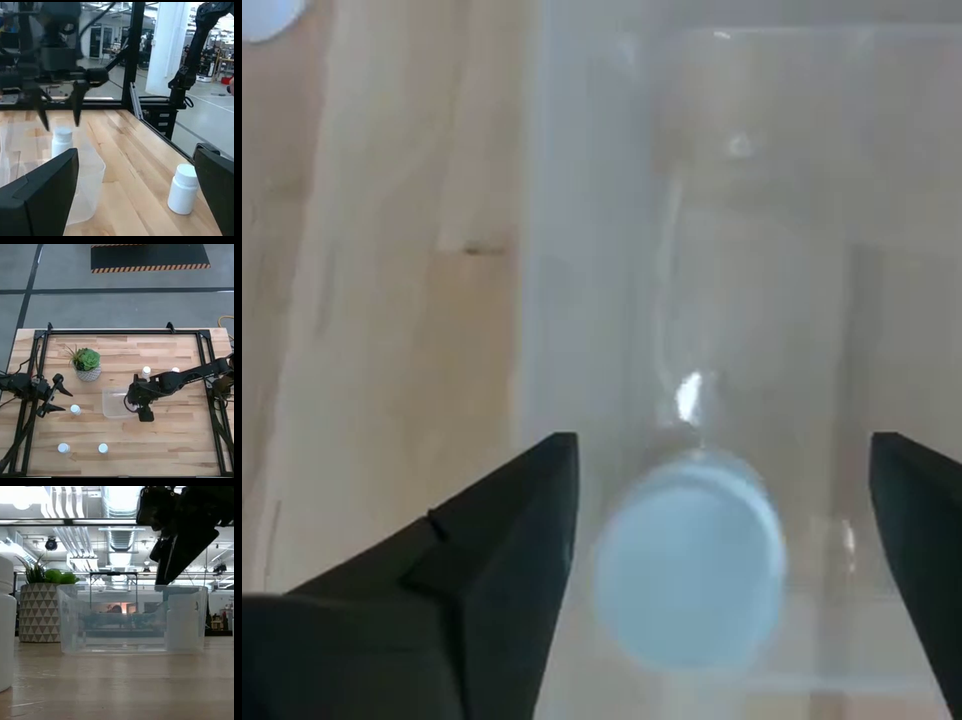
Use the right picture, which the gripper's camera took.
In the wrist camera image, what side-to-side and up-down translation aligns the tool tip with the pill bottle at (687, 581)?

0.009 metres left, 0.025 metres down

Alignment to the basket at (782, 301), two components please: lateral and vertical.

0.021 metres right, 0.002 metres up

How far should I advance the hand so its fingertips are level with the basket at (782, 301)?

0.097 metres

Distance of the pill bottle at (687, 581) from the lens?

0.120 metres

